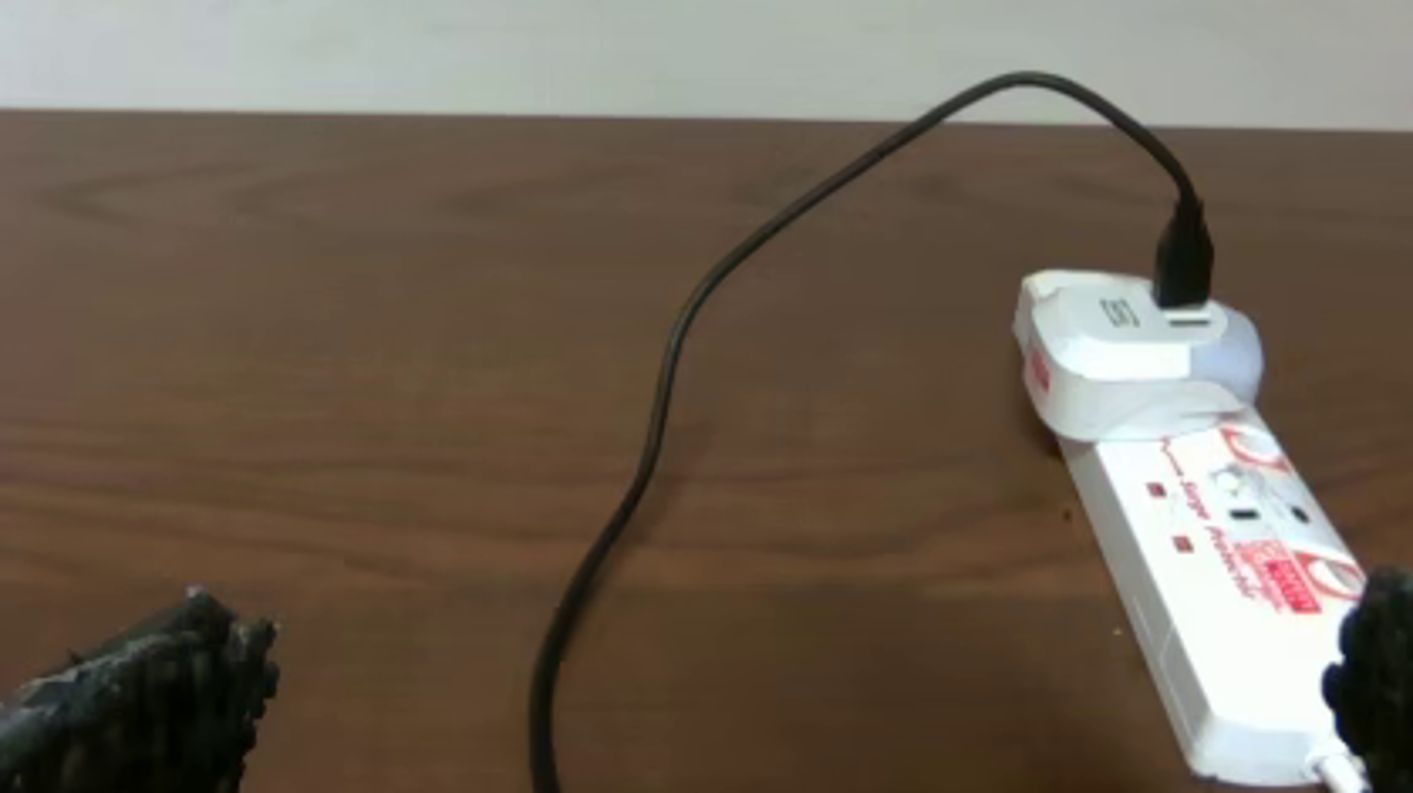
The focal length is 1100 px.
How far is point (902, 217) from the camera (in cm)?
52.3
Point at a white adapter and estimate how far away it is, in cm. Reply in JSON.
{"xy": [1235, 571], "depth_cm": 29.7}
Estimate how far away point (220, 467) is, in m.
0.36
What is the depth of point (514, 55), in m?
0.60
